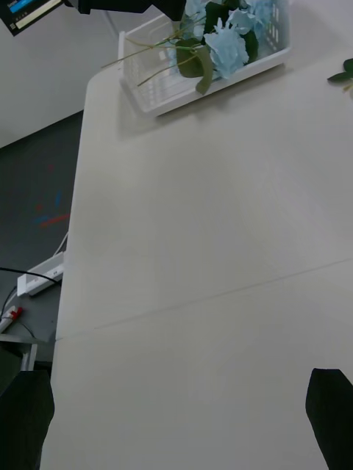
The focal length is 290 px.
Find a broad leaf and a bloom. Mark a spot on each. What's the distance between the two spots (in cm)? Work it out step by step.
Broad leaf: at (204, 54), depth ≈ 57.1 cm
Bloom: at (227, 51), depth ≈ 55.6 cm
Offset in the image plane ≈ 4.4 cm
Depth offset = 57.1 - 55.6 = 1.5 cm
Distance = sqrt(offset in the image plane^2 + depth offset^2) = sqrt(4.4^2 + 1.5^2) = 4.6 cm
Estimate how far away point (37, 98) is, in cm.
234.8
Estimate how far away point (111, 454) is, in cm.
33.8
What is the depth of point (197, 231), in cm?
46.2
